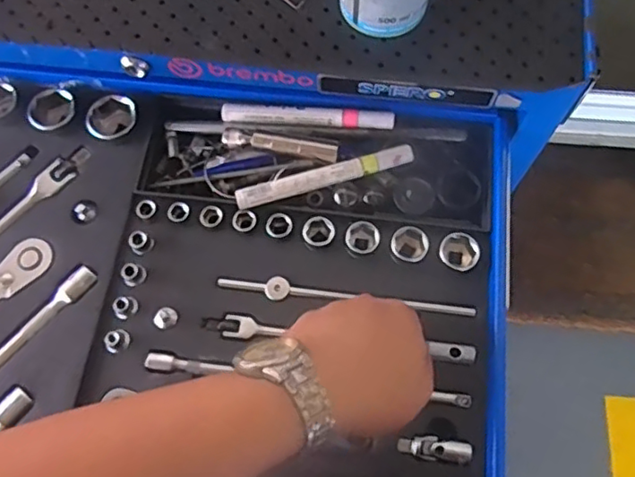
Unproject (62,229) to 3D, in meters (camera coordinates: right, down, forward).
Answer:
(-0.204, -0.007, 0.474)

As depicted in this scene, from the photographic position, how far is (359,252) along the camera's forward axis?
45.5 cm

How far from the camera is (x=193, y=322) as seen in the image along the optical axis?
17.75 inches

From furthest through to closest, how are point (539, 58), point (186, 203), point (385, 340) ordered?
point (186, 203)
point (539, 58)
point (385, 340)

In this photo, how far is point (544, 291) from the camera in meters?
1.352

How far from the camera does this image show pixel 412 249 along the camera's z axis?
18.30 inches

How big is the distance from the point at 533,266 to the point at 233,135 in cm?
105.1

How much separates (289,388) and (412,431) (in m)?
0.146

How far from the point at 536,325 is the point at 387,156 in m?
0.908

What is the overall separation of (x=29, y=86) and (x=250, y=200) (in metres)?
0.225

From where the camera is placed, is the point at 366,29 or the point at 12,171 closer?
the point at 366,29

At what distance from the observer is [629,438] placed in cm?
120.9

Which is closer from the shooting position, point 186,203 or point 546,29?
point 546,29

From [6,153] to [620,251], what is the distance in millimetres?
1277

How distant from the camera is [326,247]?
46.2cm

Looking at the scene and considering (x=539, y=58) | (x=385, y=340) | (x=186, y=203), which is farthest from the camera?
(x=186, y=203)

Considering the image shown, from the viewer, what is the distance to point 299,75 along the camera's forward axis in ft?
1.453

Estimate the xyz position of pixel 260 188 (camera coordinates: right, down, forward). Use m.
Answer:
(-0.044, -0.039, 0.456)

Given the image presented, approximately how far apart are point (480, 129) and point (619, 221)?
1033mm

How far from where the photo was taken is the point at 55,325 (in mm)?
451

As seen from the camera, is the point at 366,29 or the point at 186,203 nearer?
the point at 366,29

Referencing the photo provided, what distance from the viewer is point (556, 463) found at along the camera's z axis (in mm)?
1228

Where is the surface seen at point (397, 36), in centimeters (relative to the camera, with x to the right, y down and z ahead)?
(5.8, -14.7, 42.4)
